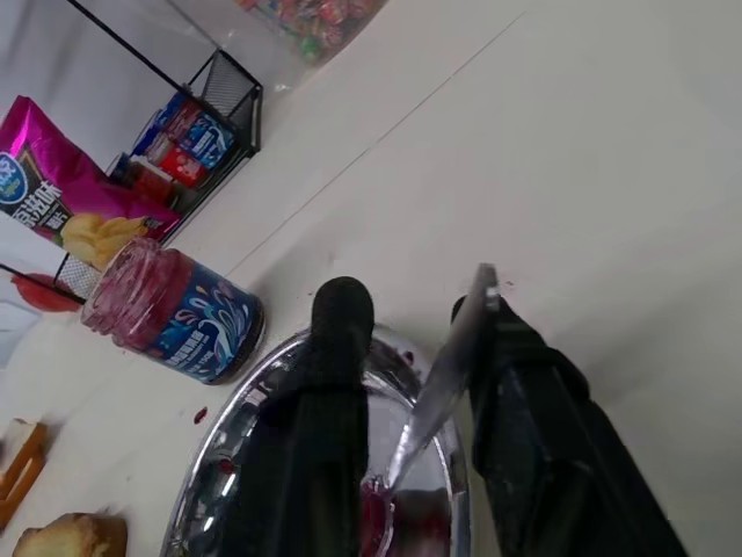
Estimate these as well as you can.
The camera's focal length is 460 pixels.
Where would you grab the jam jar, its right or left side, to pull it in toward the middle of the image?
right
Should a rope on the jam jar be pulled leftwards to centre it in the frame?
no
